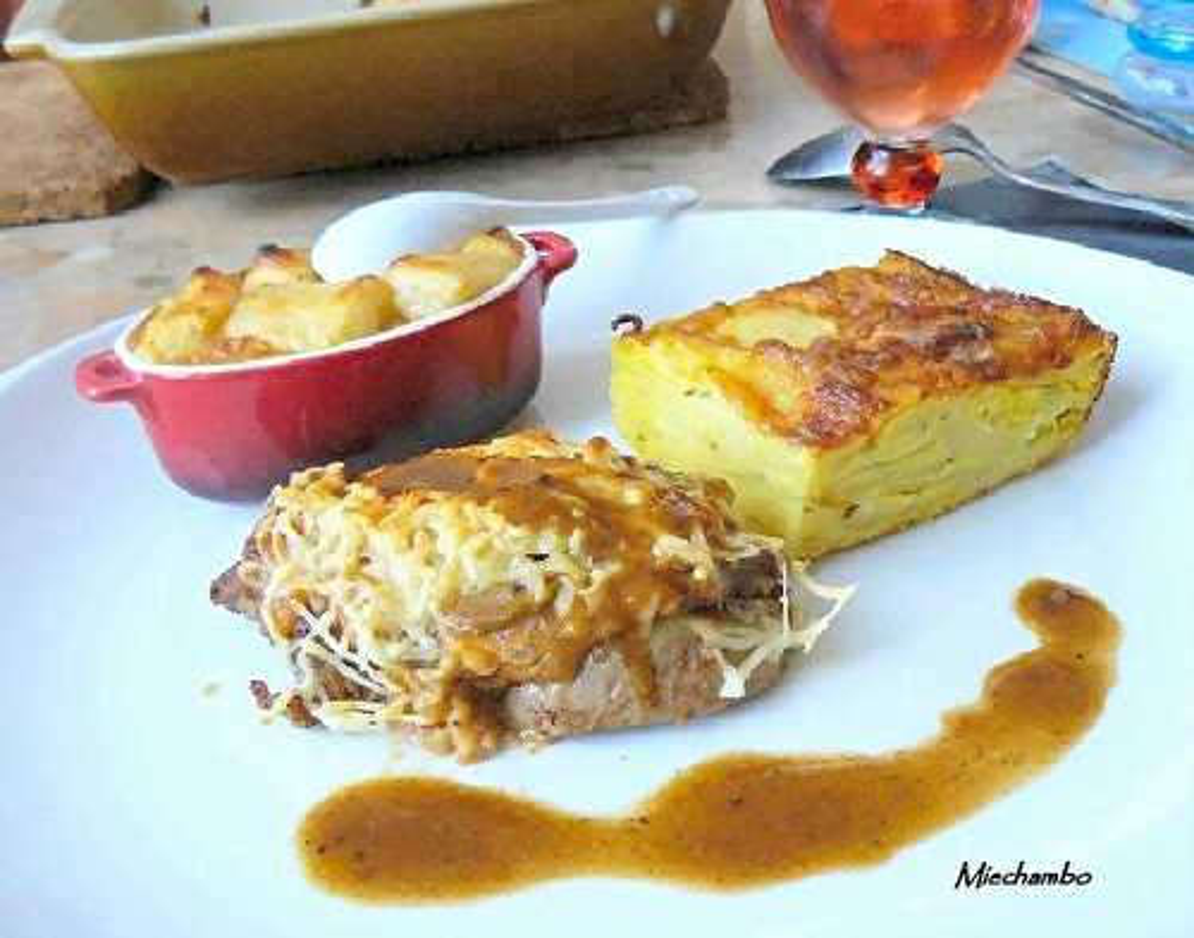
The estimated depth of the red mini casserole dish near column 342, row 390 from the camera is 532 millimetres.
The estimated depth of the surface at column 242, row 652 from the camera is 493 millimetres.
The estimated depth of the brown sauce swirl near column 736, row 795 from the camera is 445 millimetres.
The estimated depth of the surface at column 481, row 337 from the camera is 548 millimetres.
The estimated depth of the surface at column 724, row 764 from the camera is 454 millimetres.
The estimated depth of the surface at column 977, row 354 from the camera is 519 millimetres.
